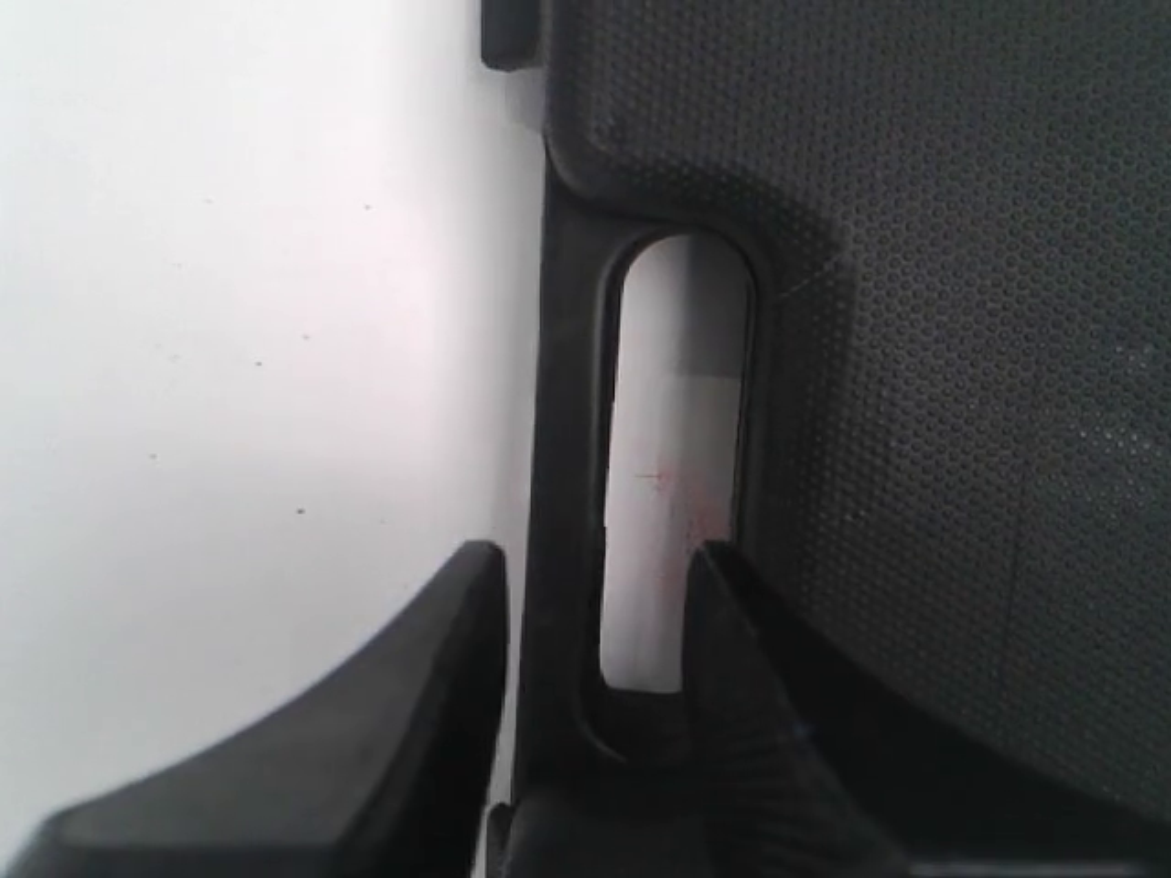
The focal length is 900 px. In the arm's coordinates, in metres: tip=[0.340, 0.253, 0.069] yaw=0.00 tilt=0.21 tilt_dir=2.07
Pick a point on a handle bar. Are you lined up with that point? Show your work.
Handle bar: at (562, 419)
Going straight down, the gripper lands at: (614, 542)
Offset right in the picture ≈ -0.010 m
Offset up in the picture ≈ 0.024 m
Picture right, in the arm's axes = (cos(yaw), sin(yaw)) = (cos(0.00), sin(0.00)) = (1.000, 0.000)
Picture up, in the arm's axes = (-sin(yaw), cos(yaw)) = (0.000, 1.000)
Move = offset right × picture right + offset up × picture up = -0.010 × (1.000, 0.000) + 0.024 × (0.000, 1.000) = (-0.010, 0.024) m
Goal = tip + move = (0.340, 0.253) + (-0.010, 0.024) = (0.330, 0.277) m
Length of the move = √((-0.010)² + 0.024²) = 0.026 m
Lined up (within 0.02 m)? 0.026 ≥ 0.02, so no
